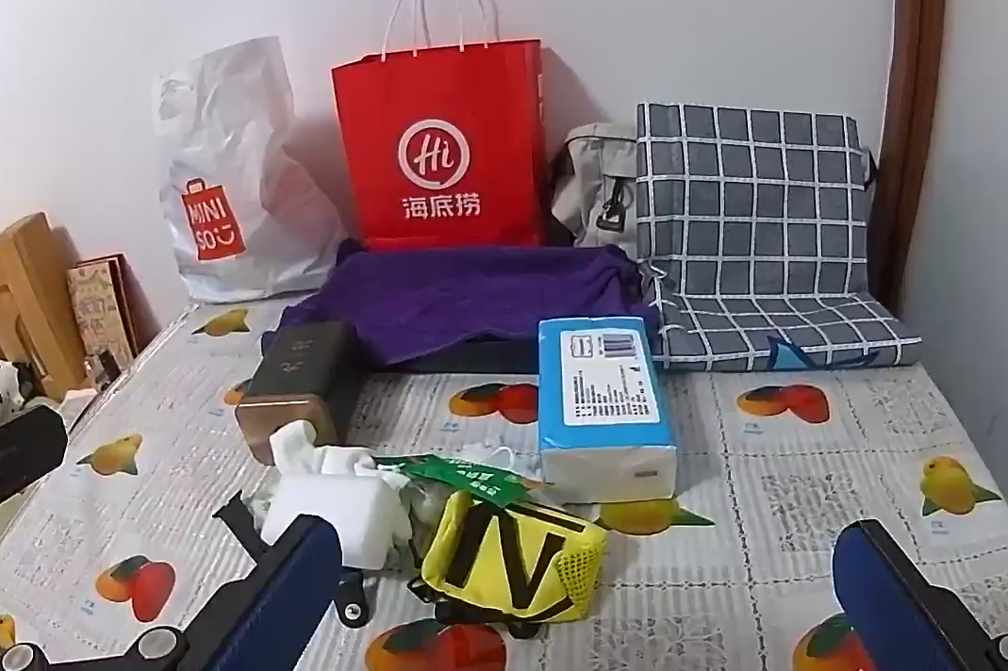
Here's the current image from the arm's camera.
Hey, quick question: would the blue tissue pack be too wide for the gripper if the fingers open to 4 inches?
A. Yes
B. No

B

Which way along the image's horizontal axis does the blue tissue pack need to go to meet the red paper bag near (442, 132)? Pick left or right.
A. right
B. left

B

Tell me the move, in the camera's own directions (left/right, up/down, forward/back), that brings the yellow pouch near (526, 562) to where the purple cloth near (411, 302) is.
A. right: 6.4 inches, up: 7.2 inches, forward: 12.0 inches
B. right: 6.4 inches, down: 7.2 inches, forward: 12.0 inches
C. left: 6.4 inches, down: 7.2 inches, forward: 12.0 inches
D. left: 6.4 inches, up: 7.2 inches, forward: 12.0 inches

D

In camera-relative terms, what left/right, up/down and forward/back movement carries the green packet near (494, 485) to the position of the yellow pouch near (526, 562)?
A. right: 0.8 inches, up: 1.7 inches, back: 0.7 inches
B. left: 0.8 inches, down: 1.7 inches, back: 0.7 inches
C. left: 0.8 inches, up: 1.7 inches, back: 0.7 inches
D. right: 0.8 inches, down: 1.7 inches, back: 0.7 inches

D

